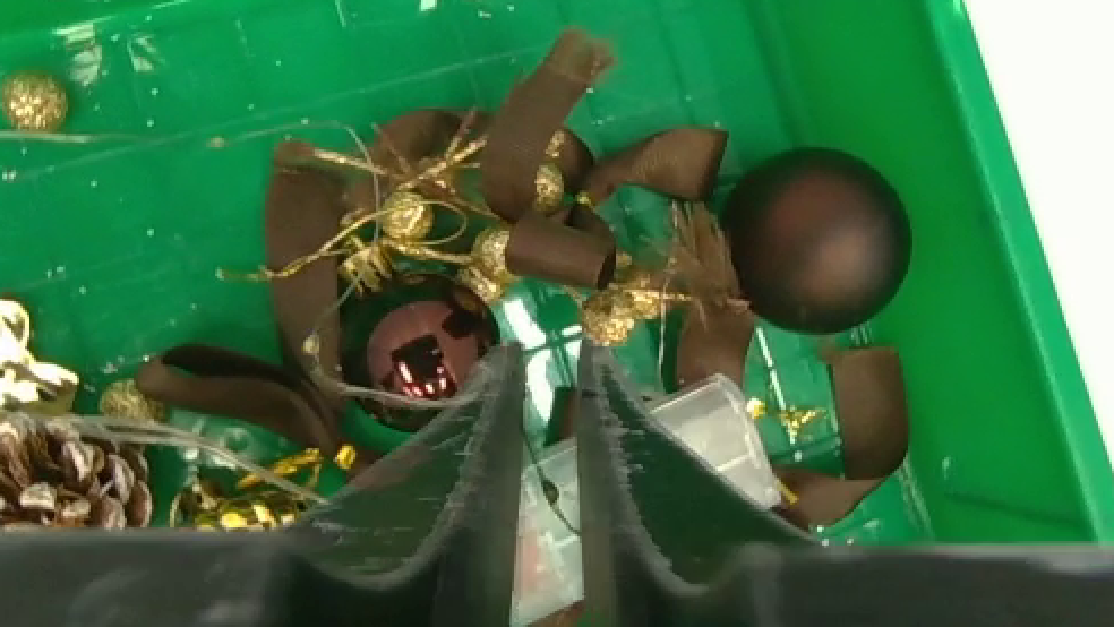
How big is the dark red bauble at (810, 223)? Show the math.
True size ≈ 4.6 cm
Edge pixels: (777, 157), (860, 323)
Size in the image = √((860 − 777)² + (323 − 157)²) = 186 px
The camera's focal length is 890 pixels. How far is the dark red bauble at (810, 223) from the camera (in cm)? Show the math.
Distance from the camera = focal length × true size ÷ size in the image = 890 × 4.6 ÷ 186 = 22.0 cm
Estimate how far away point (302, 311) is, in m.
0.207
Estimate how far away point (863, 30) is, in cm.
22.3
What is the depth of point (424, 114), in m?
0.225
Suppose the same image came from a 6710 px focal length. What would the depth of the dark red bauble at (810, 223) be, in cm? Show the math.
Distance from the camera = focal length × true size ÷ size in the image = 6710 × 4.6 ÷ 186 = 165.9 cm
